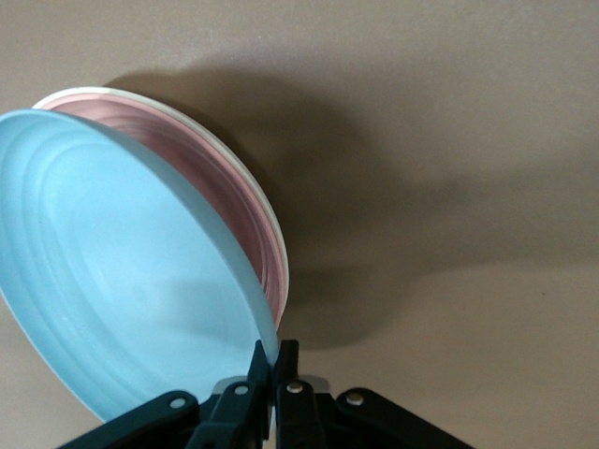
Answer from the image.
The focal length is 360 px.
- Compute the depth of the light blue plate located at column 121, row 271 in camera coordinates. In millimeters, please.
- 193mm
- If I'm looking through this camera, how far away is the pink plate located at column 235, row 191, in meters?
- 0.178m
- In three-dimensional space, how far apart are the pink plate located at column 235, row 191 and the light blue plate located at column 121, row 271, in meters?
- 0.078m
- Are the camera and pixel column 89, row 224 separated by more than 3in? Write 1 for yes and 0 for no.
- 1
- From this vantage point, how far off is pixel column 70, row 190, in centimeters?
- 17.3cm
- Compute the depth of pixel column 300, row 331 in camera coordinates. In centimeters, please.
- 25.9cm
